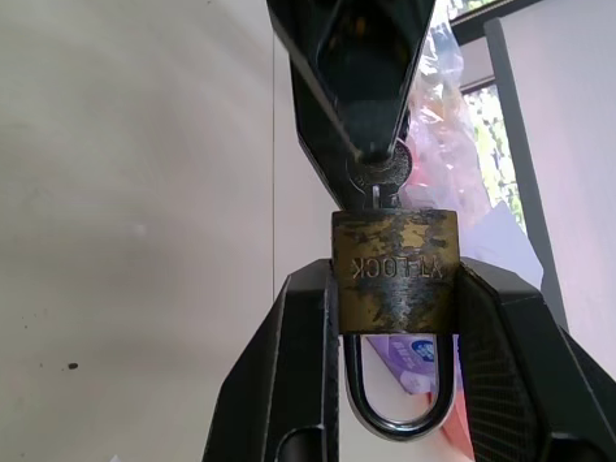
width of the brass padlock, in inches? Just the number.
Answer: 0.9
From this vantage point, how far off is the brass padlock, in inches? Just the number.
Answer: 3.9
